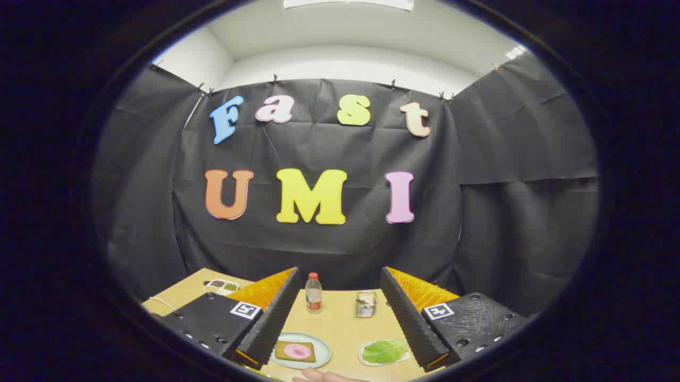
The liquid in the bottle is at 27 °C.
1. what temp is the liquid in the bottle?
The liquid in the bottle is at 27 °C.
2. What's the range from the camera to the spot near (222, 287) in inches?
20.1
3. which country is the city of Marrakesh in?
Morocco
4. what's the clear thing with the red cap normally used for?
It's a bottle, normally used for holding a drink.
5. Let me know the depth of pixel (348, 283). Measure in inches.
32.8
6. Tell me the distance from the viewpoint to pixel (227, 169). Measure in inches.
30.8
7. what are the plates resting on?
They're on a light wood-coloured table.
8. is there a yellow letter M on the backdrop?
Yes, there's a big yellow M on the backdrop.
